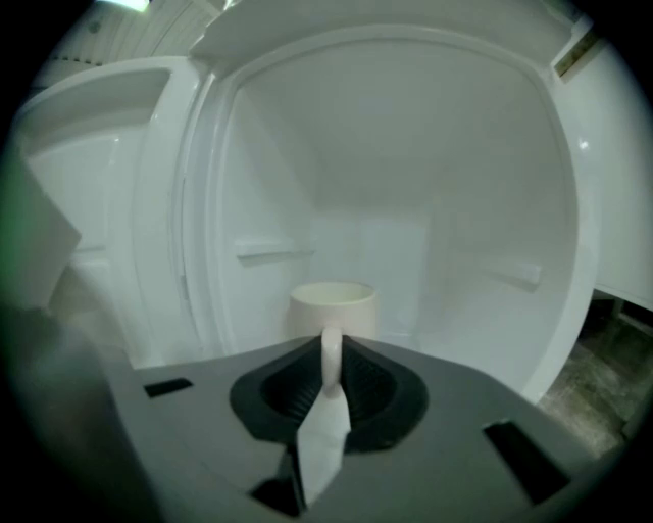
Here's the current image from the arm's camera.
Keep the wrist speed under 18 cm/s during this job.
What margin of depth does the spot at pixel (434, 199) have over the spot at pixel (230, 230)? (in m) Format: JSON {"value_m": 0.074}
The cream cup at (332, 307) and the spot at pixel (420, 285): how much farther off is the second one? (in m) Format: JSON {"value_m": 0.090}
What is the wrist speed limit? The wrist speed must stay under 18 cm/s.
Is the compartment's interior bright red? No, it's white
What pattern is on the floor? Mottled grey patches
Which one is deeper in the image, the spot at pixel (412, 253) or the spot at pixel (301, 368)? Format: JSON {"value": "spot at pixel (412, 253)"}
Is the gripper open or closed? Looks closed, at the cup's handle
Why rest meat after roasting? Resting helps the meat hold on to its juices when it is cut.
